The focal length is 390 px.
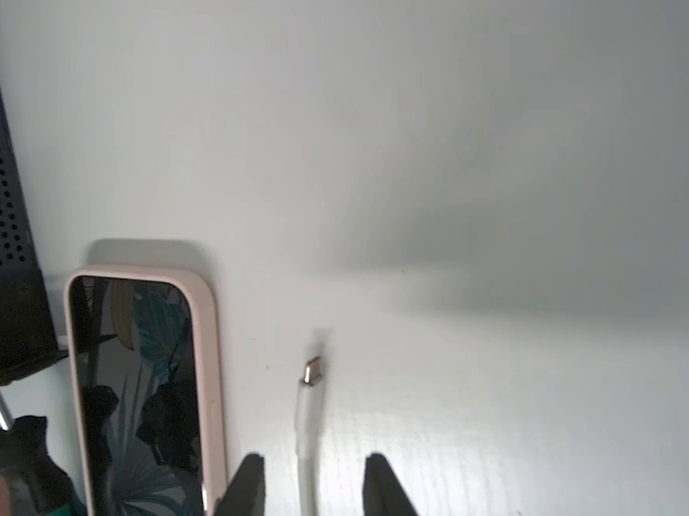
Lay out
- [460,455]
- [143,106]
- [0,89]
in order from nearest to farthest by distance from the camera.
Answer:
1. [460,455]
2. [143,106]
3. [0,89]

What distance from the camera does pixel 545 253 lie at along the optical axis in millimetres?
117

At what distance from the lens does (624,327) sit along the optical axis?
114mm

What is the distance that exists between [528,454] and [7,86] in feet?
0.86

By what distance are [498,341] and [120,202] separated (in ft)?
0.52

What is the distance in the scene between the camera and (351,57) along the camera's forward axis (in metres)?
0.12

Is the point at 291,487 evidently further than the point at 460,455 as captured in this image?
Yes

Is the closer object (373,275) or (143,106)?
(373,275)

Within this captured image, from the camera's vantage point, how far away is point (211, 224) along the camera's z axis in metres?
0.15

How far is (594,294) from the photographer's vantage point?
0.376 feet

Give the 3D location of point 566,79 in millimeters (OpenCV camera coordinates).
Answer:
(58, -45, 110)

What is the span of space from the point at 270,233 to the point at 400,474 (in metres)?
0.09

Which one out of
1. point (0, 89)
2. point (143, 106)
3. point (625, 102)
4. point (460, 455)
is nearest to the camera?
point (625, 102)

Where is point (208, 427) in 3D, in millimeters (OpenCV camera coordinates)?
(-55, 63, 154)

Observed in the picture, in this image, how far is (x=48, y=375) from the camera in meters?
0.20

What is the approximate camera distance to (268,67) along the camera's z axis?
135mm

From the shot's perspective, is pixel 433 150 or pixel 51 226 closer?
pixel 433 150

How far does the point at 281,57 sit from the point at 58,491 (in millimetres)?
204

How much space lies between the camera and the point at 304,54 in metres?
0.13

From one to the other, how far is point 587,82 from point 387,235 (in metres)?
0.07

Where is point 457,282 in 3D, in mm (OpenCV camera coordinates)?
(34, 7, 125)

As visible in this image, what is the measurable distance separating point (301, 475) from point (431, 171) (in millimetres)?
114

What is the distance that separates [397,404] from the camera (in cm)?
13.6
